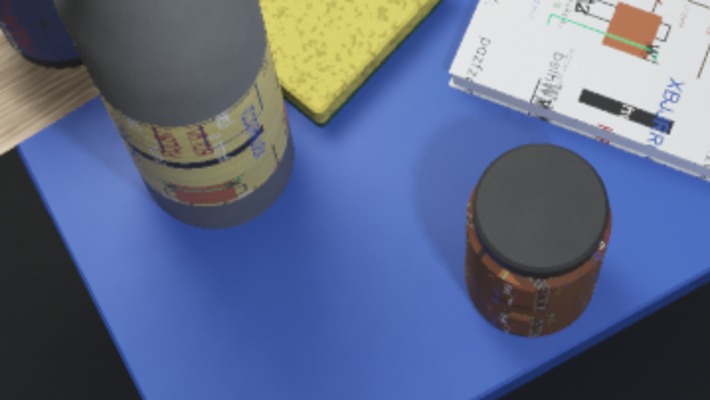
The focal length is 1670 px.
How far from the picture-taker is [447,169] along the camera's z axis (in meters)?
0.949

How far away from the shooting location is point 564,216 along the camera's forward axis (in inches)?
31.86

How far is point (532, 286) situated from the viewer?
2.685ft

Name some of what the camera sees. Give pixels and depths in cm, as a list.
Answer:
- sponge [347,12]: 95.7 cm
- book [665,38]: 94.8 cm

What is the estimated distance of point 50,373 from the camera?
164.3cm

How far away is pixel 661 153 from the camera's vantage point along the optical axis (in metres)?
0.934

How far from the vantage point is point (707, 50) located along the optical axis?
0.944 metres
